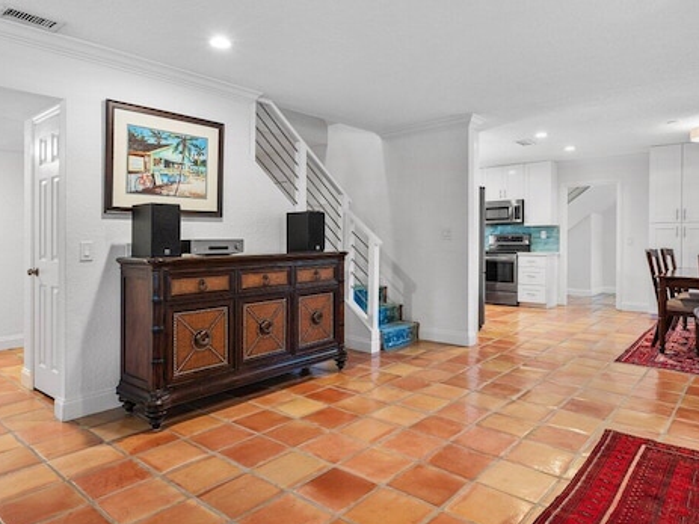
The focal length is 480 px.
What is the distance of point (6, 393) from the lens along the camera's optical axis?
3.72m

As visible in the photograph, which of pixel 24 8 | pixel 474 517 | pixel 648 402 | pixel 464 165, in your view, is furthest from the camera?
pixel 464 165

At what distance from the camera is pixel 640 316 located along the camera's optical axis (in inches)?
271

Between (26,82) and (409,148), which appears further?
(409,148)

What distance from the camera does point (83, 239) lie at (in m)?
3.21

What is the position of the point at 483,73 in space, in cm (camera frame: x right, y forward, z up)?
(105, 367, 147)

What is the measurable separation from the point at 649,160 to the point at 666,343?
332cm

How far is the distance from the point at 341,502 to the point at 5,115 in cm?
391

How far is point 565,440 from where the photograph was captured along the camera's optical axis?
2.73 meters

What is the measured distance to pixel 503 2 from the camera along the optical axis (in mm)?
2537

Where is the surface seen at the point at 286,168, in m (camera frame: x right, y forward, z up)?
(-0.78, 5.93, 1.16)

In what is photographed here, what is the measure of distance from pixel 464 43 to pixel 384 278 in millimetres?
3180

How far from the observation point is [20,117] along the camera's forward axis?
386 centimetres

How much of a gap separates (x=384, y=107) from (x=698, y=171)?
480cm

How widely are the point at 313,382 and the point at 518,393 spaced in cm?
159

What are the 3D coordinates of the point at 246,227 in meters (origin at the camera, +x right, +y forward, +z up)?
(-0.87, 4.11, 0.30)

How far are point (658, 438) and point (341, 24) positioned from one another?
3.05 meters

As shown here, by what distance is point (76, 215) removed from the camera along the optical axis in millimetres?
3177

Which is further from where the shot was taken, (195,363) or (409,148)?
(409,148)

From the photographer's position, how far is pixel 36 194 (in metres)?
3.66

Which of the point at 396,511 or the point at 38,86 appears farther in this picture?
the point at 38,86

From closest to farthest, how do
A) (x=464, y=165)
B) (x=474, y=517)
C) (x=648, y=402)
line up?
1. (x=474, y=517)
2. (x=648, y=402)
3. (x=464, y=165)

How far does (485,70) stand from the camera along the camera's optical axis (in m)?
3.60
